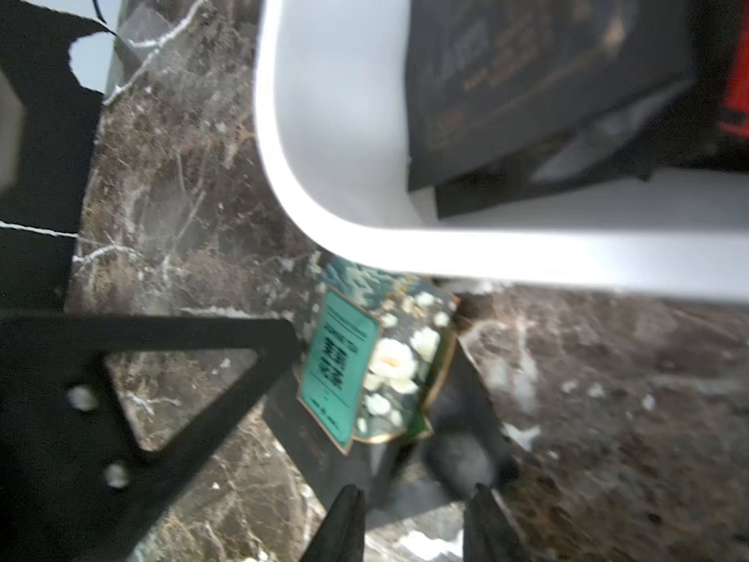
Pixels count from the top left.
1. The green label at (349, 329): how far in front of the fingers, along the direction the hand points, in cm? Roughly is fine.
Approx. 4 cm.
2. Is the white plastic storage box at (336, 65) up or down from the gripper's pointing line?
Up.
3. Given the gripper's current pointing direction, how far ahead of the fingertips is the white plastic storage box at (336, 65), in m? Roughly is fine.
Approx. 0.04 m.
